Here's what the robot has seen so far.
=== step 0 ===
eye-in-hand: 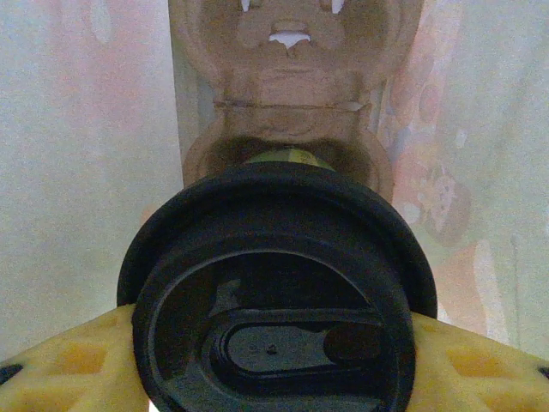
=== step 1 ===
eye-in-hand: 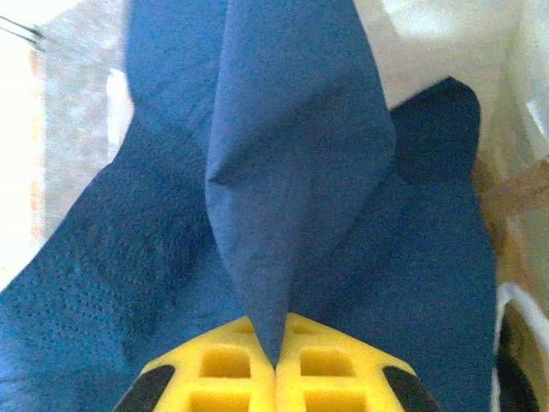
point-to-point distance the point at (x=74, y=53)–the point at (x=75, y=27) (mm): 49
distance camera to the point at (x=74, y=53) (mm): 588
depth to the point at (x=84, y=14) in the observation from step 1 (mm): 581
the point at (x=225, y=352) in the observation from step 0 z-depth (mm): 82
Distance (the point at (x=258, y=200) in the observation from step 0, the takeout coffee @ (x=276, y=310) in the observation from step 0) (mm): 26
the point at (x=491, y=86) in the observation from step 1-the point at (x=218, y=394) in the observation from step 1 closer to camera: point at (x=218, y=394) in the observation from step 1
